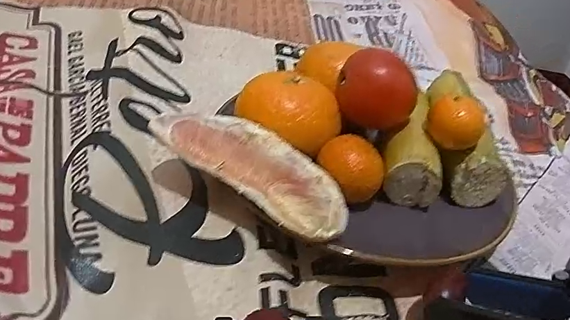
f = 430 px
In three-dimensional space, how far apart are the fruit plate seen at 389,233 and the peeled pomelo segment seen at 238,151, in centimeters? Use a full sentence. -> In the real scene, the fruit plate seen at 389,233 and the peeled pomelo segment seen at 238,151 are separated by 8.7 centimeters, point to point.
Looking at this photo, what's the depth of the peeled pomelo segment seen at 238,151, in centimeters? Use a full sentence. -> The estimated depth of the peeled pomelo segment seen at 238,151 from the camera is 20.0 centimeters.
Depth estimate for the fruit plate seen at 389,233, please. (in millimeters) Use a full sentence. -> The fruit plate seen at 389,233 has a depth from the camera of 215 millimeters.
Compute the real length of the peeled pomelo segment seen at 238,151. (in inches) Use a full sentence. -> The longest side of the peeled pomelo segment seen at 238,151 is approximately 3.8 inches.
